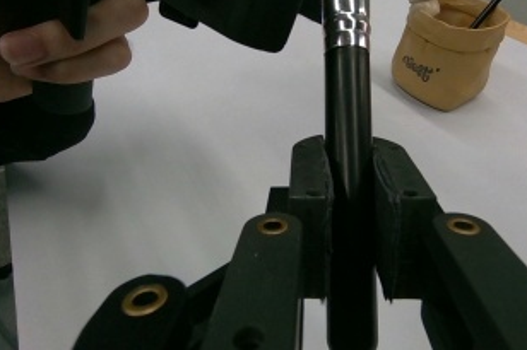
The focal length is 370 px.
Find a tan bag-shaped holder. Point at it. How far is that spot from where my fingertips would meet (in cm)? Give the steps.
Where the fingertips would meet: at (341, 166), depth: about 11.2 cm
Tan bag-shaped holder: at (445, 52), depth: about 29.1 cm
Forward = object depth - fingertip depth = 29.1 - 11.2 = 17.9 cm
Right of the fingertips: about 9.6 cm
Down from the fingertips: about -7.9 cm
Distance = sqrt(forward^2 + right^2 + down^2) = sqrt(17.9^2 + 9.6^2 + (-7.9)^2) = 21.8 cm
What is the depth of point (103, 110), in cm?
32.1
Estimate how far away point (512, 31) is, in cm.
49.0
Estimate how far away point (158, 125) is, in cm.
30.6
